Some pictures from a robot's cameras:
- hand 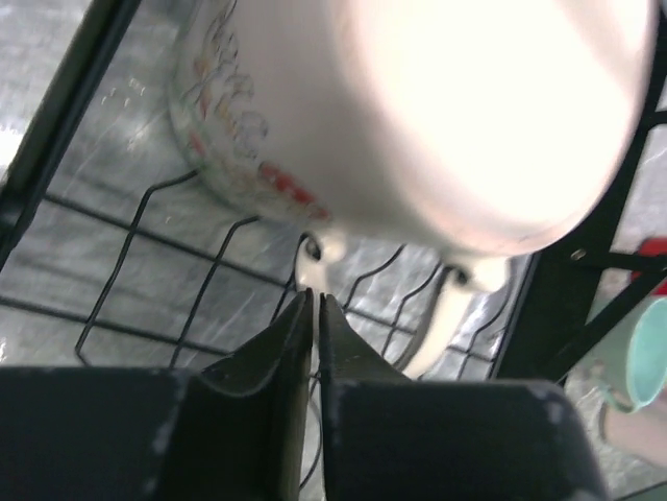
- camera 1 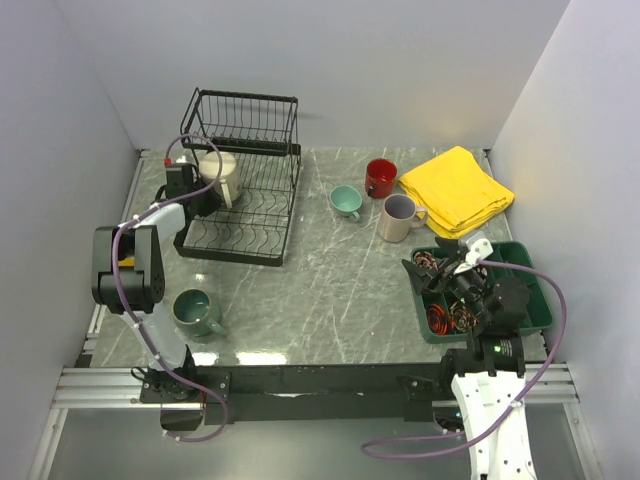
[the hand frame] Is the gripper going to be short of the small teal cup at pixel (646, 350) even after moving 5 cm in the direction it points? yes
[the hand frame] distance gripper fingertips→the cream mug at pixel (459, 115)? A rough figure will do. 9 cm
